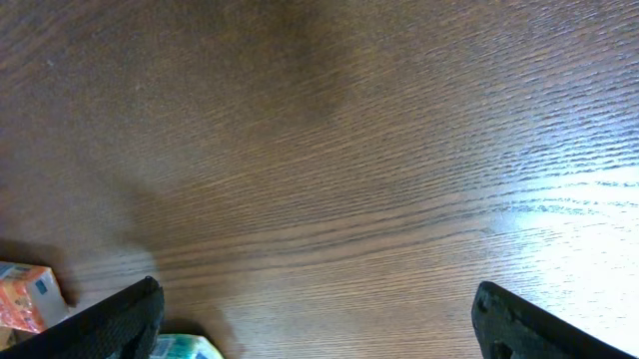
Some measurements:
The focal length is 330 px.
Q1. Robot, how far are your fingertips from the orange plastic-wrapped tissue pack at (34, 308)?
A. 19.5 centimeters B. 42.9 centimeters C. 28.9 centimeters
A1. C. 28.9 centimeters

